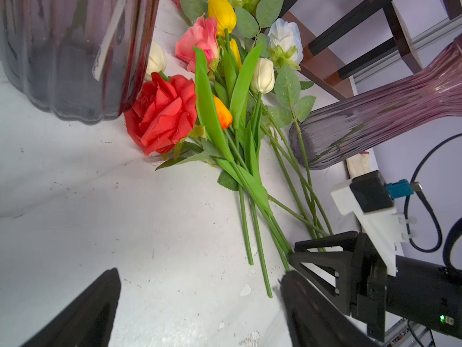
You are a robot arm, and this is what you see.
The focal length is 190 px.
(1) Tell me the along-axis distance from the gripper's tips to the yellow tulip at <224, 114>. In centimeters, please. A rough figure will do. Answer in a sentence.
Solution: The gripper's remaining advance to be level with the yellow tulip at <224, 114> is 17 cm.
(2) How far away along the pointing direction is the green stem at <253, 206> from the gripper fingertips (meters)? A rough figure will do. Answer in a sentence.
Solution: The axial distance from the jaws to the green stem at <253, 206> is 0.15 m.
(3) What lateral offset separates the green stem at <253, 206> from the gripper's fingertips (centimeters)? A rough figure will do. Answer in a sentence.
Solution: The lateral move that lines the hand up with the green stem at <253, 206> is 7 cm to the right.
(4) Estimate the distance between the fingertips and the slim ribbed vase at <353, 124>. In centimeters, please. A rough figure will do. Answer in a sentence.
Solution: Measured from the fingertips, the slim ribbed vase at <353, 124> is 32 cm away.
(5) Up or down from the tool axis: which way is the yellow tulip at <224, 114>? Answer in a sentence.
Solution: In the tool frame, pointing straight at the yellow tulip at <224, 114> requires the gripper to move up.
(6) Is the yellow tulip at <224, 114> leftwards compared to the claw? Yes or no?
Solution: No.
